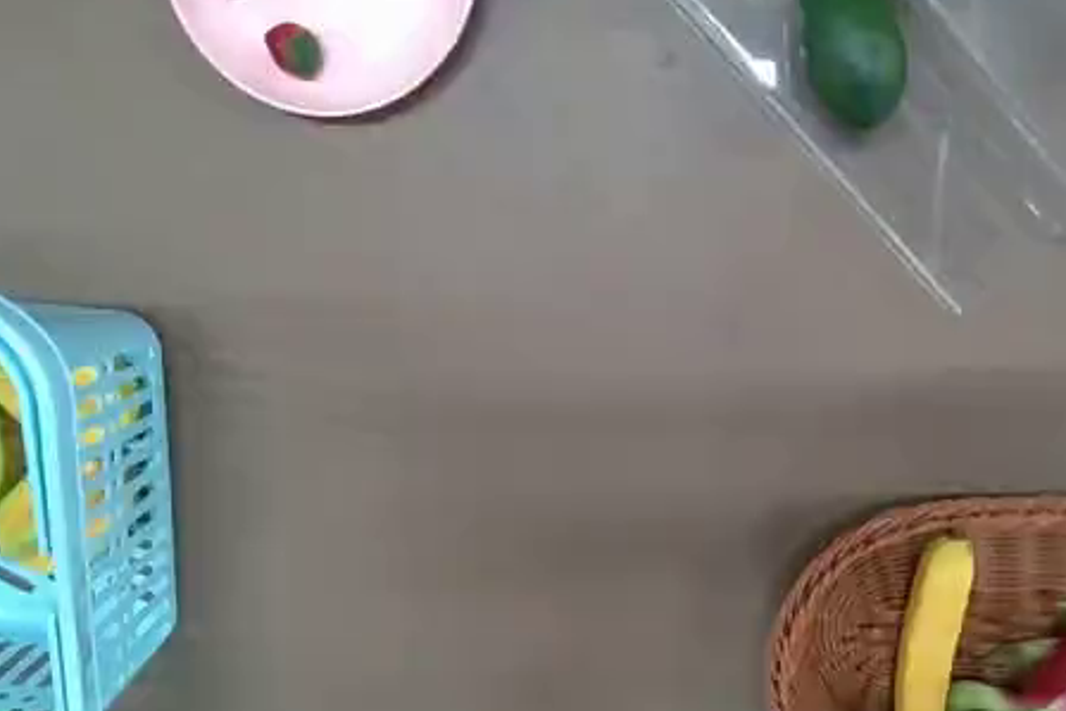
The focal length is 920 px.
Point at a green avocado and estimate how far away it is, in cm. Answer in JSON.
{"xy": [853, 36], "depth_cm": 50.9}
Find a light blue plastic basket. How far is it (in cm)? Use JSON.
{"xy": [1, 662], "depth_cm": 66.4}
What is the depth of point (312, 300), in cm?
64.1
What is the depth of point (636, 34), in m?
0.589
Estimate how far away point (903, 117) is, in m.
0.598
